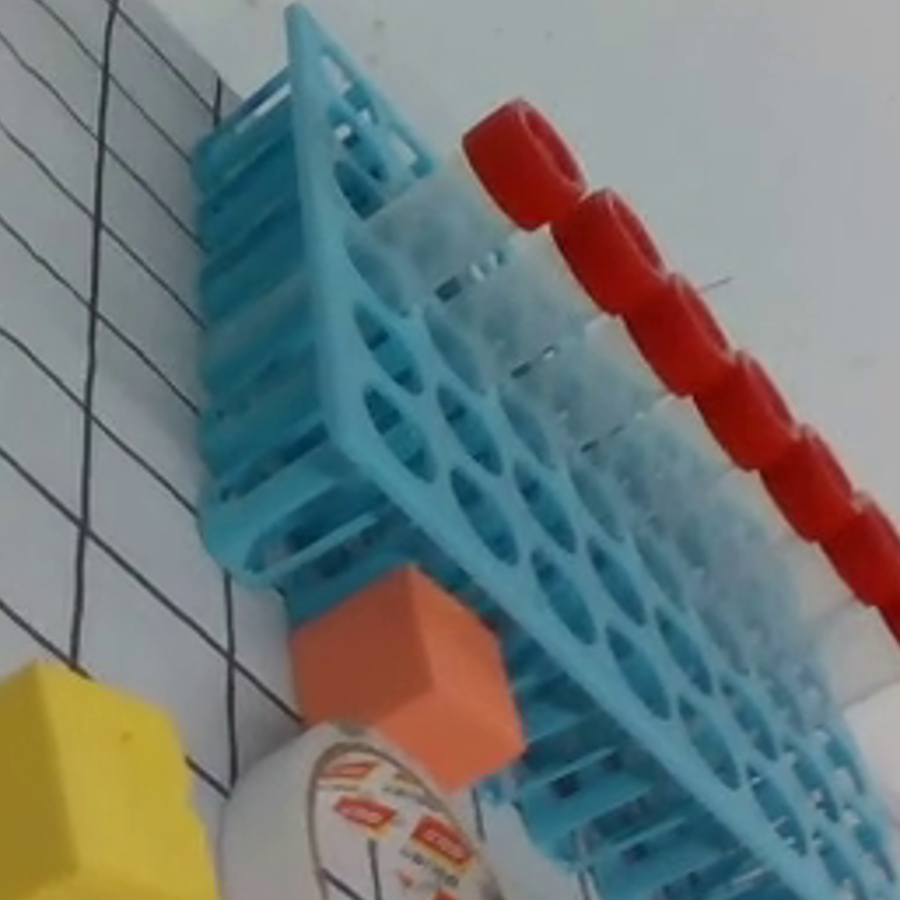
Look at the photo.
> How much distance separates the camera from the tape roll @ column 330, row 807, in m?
0.442
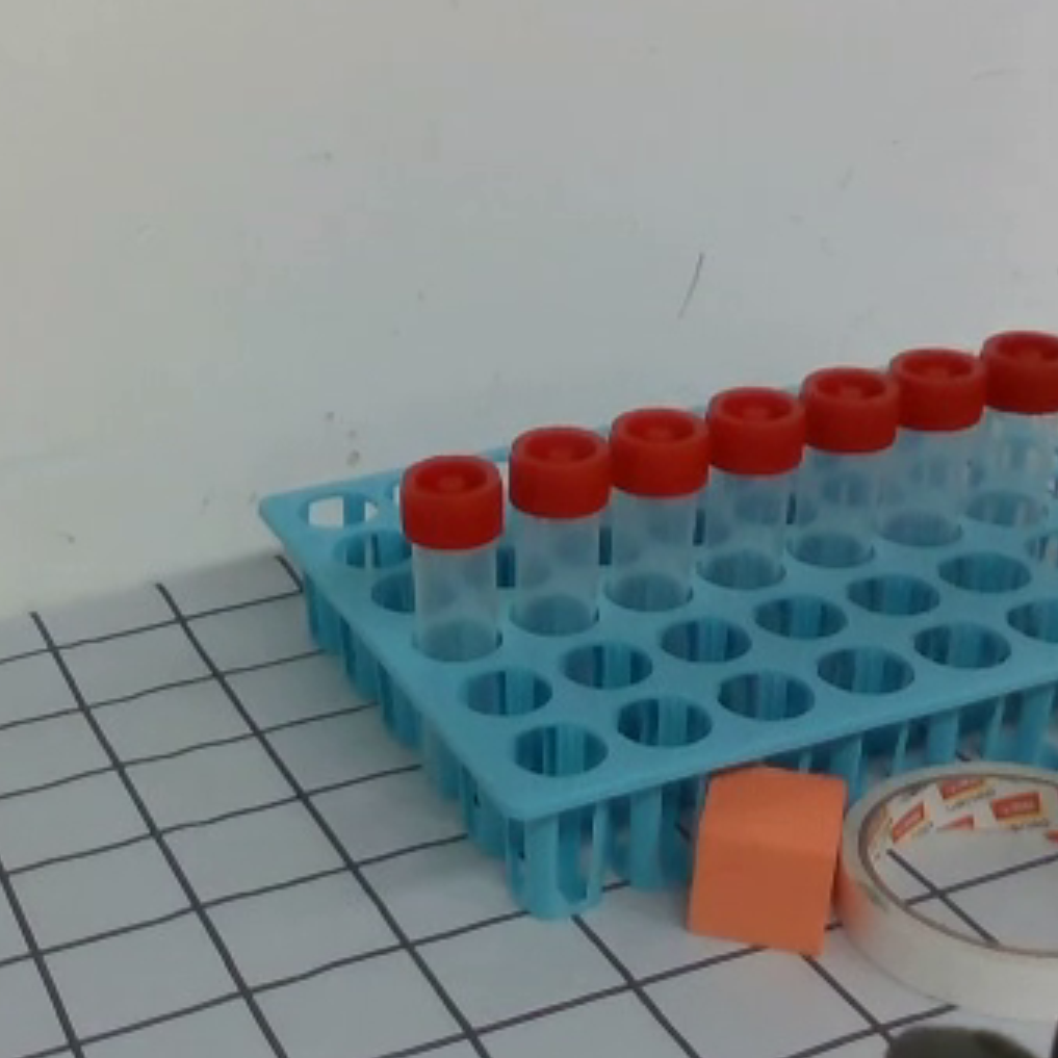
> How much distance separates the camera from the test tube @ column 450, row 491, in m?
0.541
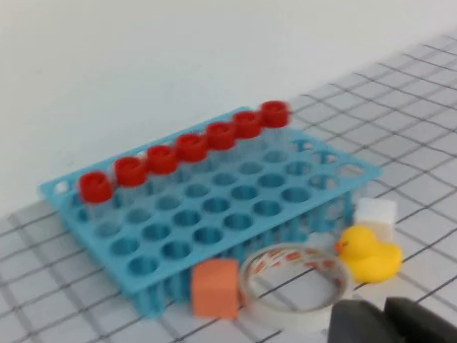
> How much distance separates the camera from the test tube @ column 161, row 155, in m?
0.520
